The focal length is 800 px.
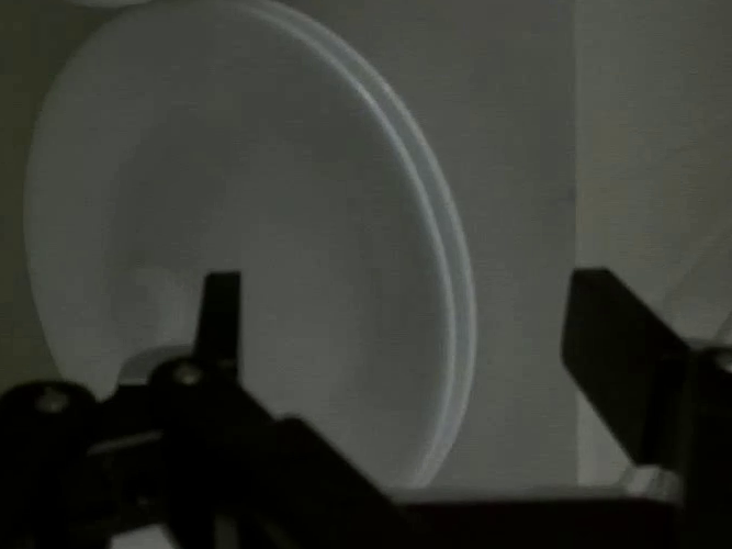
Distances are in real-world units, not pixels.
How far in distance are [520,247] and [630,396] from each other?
0.067 m

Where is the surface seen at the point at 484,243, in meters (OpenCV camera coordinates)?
(0.031, -0.008, 0.222)

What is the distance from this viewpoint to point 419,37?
223 mm

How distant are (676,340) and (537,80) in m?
0.082

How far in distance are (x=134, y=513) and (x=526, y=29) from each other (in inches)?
6.18

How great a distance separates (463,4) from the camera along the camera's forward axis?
0.215 meters

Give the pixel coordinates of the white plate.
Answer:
[277,183]

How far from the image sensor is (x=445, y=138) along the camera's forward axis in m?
0.224

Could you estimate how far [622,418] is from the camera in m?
0.162

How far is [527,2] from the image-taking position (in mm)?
207

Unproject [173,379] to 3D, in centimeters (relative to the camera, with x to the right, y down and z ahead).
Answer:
(-3.2, 1.7, 13.0)

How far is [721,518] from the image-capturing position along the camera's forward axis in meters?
0.097

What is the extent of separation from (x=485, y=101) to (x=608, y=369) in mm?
82

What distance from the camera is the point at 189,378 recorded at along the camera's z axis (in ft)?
0.432

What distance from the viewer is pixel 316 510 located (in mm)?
92
